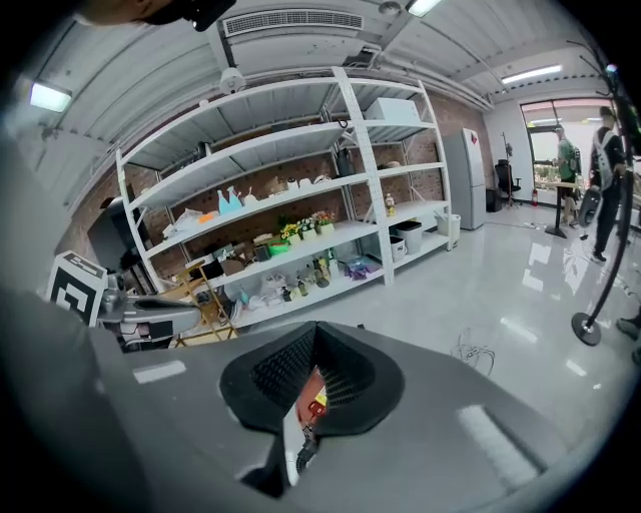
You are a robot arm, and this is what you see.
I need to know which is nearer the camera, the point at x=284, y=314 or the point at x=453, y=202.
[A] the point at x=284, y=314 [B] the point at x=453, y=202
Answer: A
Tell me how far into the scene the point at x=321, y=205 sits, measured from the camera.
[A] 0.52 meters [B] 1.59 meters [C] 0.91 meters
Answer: B
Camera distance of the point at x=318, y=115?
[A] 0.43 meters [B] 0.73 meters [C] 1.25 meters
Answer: C
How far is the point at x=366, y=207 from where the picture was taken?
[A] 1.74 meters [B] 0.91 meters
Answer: A
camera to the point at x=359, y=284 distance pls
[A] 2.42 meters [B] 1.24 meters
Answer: B
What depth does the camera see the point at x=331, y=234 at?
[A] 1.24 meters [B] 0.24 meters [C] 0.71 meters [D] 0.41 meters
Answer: A
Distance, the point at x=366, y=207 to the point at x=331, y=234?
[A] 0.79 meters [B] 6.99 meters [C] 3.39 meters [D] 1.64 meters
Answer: A
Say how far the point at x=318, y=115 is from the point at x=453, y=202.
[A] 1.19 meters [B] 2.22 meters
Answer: B
